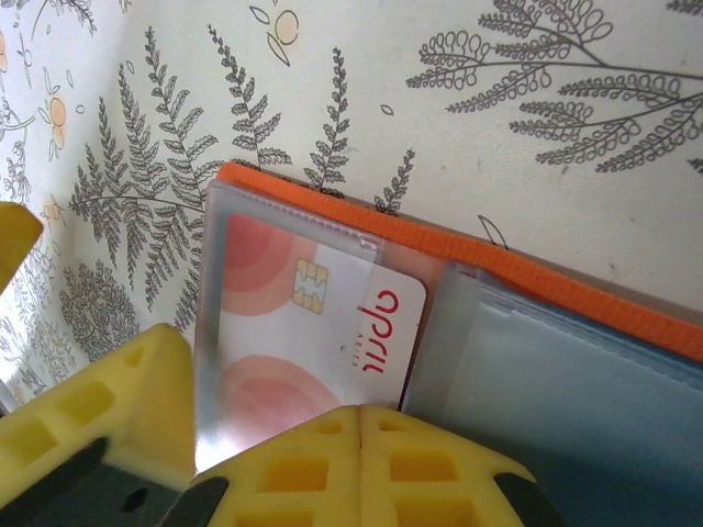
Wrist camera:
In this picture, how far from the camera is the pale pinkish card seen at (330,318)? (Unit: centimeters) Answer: 9.8 centimeters.
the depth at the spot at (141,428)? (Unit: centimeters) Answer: 9.3 centimeters.
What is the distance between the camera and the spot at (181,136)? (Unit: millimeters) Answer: 127 millimeters.
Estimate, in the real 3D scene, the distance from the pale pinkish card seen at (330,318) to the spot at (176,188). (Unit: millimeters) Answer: 71 millimeters.
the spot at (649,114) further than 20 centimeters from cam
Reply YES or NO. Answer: NO.
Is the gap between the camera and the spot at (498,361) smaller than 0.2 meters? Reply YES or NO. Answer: YES.
